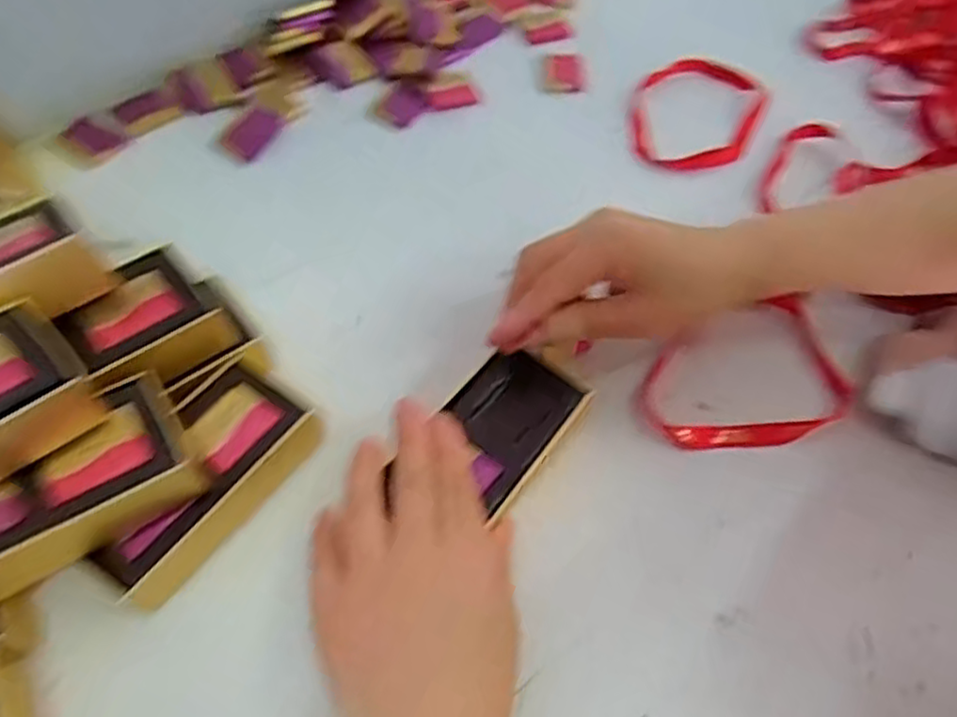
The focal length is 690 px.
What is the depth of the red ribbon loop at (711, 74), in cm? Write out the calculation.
Opposite edges: (628, 110), (766, 110)
True span ≈ 10.0 cm
Span in the image = 766 - 628 = 138 px
Depth = focal length × true span / span in the image = 690 × 10.0 / 138 = 50.0 cm
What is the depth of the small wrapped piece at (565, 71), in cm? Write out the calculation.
Opposite edges: (541, 73), (585, 73)
True span ≈ 3.3 cm
Span in the image = 585 - 541 = 44 px
Depth = focal length × true span / span in the image = 690 × 3.3 / 44 = 51.8 cm
